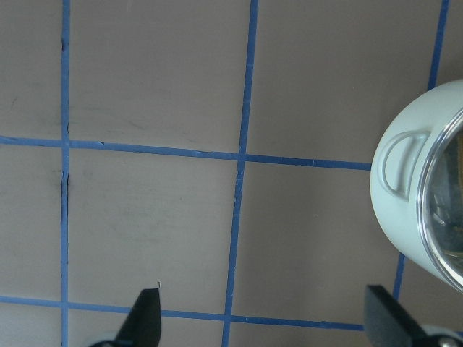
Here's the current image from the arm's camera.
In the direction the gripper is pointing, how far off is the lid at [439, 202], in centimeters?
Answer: Around 26.3 cm forward.
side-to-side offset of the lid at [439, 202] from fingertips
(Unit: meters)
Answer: 0.249 m right, more or less.
